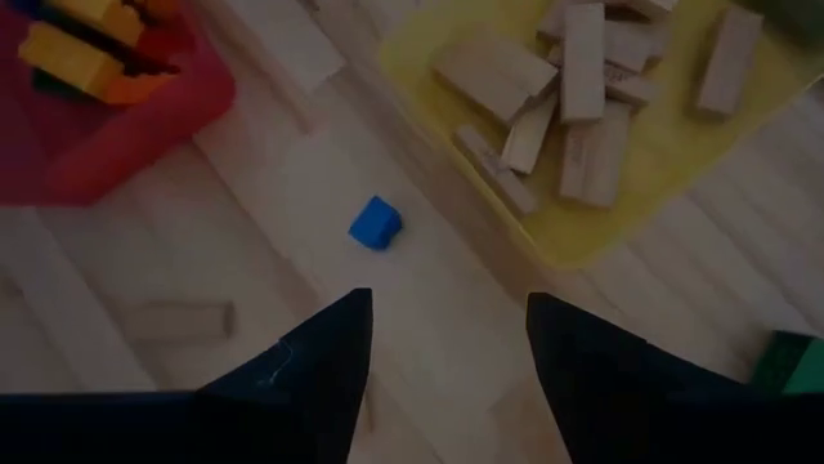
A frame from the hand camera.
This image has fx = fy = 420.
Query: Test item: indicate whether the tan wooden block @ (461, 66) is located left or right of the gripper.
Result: Easy: right.
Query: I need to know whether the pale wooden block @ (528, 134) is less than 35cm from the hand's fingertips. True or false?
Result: true
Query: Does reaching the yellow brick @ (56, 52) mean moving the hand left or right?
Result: It's left for the yellow brick @ (56, 52).
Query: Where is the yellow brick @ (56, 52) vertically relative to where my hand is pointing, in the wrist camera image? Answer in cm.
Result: Approximately 7.3cm up.
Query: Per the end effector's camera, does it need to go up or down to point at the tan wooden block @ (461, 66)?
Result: Up, as the camera sees it.
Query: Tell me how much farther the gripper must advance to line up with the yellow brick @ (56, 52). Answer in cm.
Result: 23.1cm along the approach axis.
